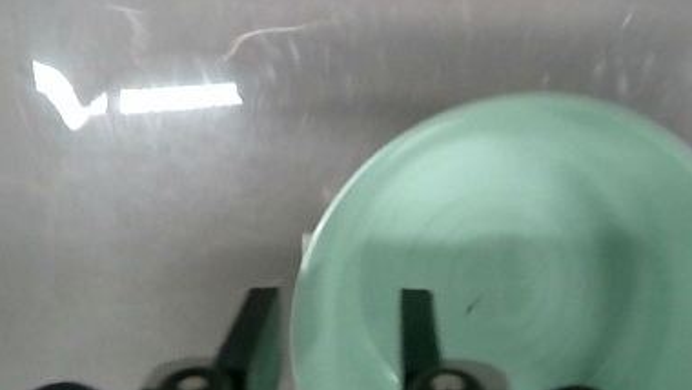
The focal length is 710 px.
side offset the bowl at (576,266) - Right 73 mm
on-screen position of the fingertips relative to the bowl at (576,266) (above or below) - Below
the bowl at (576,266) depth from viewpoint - 227 mm
